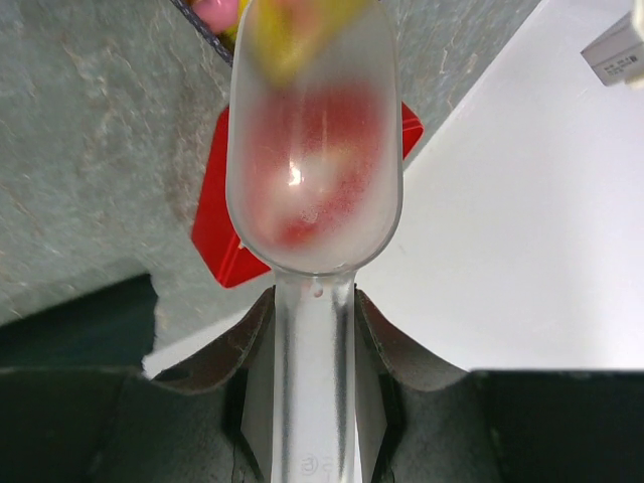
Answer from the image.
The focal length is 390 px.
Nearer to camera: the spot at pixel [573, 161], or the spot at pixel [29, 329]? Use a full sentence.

In the depth comparison of the spot at pixel [573, 161] and the spot at pixel [29, 329], the closer one is the spot at pixel [29, 329].

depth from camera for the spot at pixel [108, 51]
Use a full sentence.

Measured from the camera, the spot at pixel [108, 51] is 19.0 cm away.

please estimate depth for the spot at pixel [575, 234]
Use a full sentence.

The distance between the lens and the spot at pixel [575, 234] is 48.4 cm.

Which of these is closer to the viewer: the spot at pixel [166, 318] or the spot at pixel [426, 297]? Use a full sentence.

Comparing the spot at pixel [166, 318] and the spot at pixel [426, 297], the smaller distance from the camera belongs to the spot at pixel [166, 318].

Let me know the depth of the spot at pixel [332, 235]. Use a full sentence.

From the viewpoint of this photo, the spot at pixel [332, 235] is 11.6 cm away.

